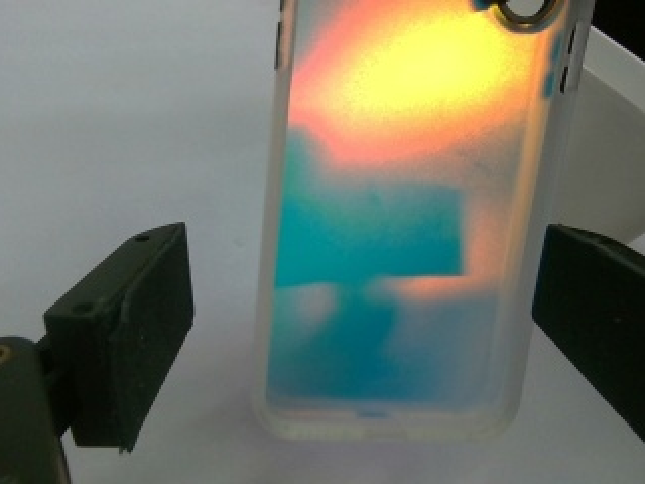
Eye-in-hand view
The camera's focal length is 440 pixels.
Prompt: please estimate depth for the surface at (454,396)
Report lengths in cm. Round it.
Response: It's about 12 centimetres away.

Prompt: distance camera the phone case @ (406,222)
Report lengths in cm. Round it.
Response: It's about 11 centimetres away.

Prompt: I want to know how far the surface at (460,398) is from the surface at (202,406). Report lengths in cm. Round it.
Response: ~9 centimetres

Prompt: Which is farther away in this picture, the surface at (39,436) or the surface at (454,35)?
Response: My answer is the surface at (454,35).

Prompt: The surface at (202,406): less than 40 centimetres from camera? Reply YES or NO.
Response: YES

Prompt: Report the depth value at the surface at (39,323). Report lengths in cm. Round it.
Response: It's 15 centimetres away.

